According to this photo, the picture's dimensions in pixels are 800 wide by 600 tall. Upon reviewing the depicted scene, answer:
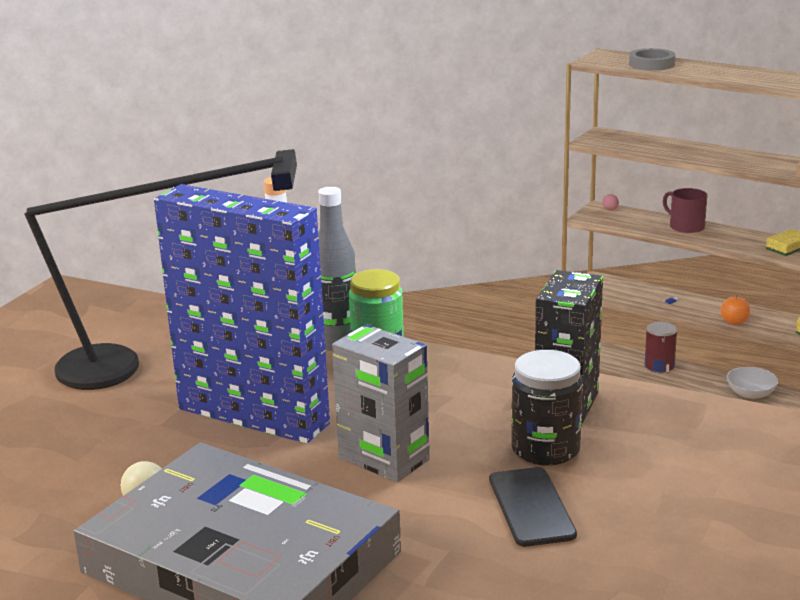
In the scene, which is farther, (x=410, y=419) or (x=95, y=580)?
(x=410, y=419)

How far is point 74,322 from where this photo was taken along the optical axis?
176.4 centimetres

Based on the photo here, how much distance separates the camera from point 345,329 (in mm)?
1825

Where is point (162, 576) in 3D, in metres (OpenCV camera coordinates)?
(-0.240, 0.279, 1.309)

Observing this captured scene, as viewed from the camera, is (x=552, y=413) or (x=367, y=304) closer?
(x=552, y=413)

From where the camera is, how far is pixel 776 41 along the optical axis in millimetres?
4086

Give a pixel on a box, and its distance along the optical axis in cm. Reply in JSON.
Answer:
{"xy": [237, 534], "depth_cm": 134.9}

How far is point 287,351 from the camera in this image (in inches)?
61.66

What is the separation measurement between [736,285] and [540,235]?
64.3cm

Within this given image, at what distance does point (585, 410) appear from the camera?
1640mm

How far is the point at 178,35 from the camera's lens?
3.67 m

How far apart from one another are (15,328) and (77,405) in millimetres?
279

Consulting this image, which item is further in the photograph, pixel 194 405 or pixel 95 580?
pixel 194 405

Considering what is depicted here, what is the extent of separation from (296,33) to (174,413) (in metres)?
2.25

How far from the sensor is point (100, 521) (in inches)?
54.24

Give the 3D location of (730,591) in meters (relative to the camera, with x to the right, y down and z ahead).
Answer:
(0.338, 0.298, 1.327)

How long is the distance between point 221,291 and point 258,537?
35.7cm

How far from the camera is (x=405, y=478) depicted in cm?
153.5
